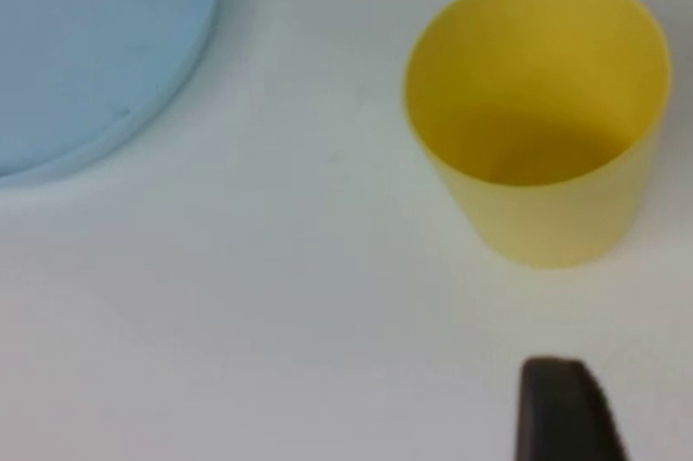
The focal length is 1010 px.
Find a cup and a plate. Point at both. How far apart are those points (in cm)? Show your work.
Cup: at (540, 78), depth ≈ 35.8 cm
Plate: at (10, 68), depth ≈ 46.7 cm
Difference in the image plane ≈ 22.0 cm
Depth difference = 46.7 − 35.8 = 10.9 cm
Distance = √(difference in the image plane² + depth difference²) = √(22.0² + 10.9²) = 24.6 cm
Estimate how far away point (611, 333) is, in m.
0.350
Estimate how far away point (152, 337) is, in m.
0.391
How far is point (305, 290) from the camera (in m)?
0.385
